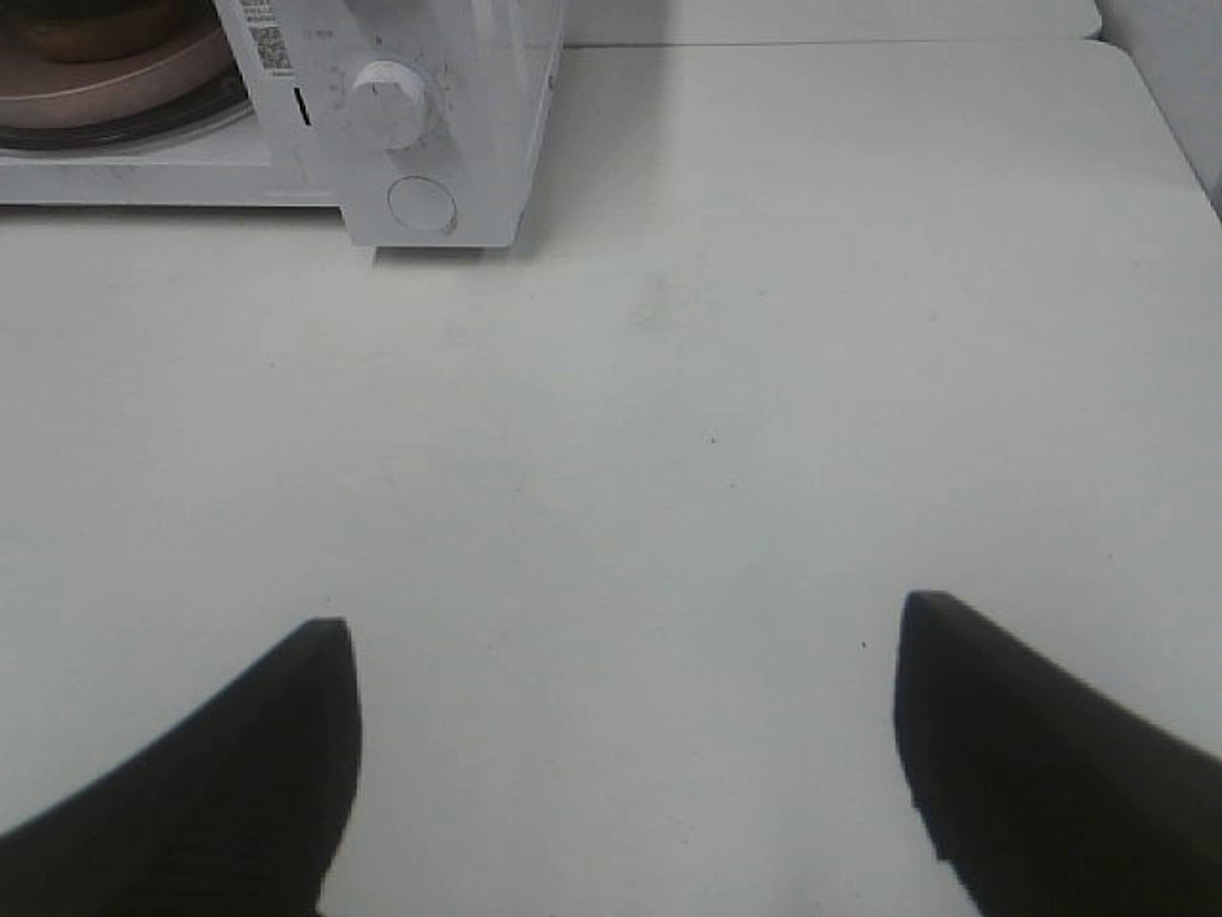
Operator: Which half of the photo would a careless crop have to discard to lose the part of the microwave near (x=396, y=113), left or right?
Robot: left
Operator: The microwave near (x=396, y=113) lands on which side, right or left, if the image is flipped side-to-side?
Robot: right
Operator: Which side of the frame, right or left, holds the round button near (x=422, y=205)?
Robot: left
